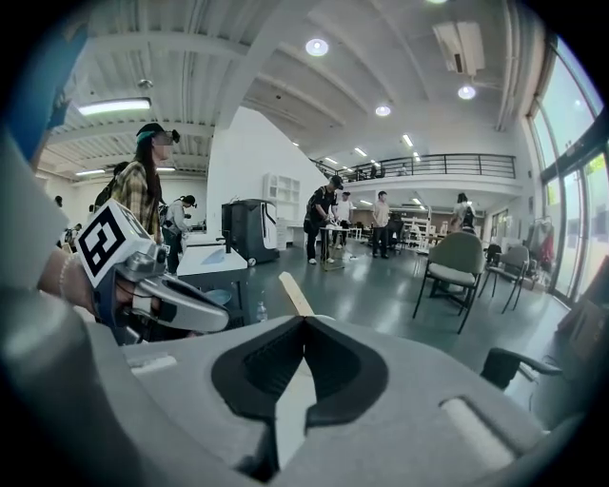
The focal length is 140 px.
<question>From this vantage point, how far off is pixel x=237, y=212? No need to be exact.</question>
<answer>approximately 2.2 m</answer>
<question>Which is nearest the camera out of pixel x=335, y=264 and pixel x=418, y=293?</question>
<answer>pixel x=418, y=293</answer>
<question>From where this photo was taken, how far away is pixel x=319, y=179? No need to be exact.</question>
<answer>approximately 4.5 m</answer>
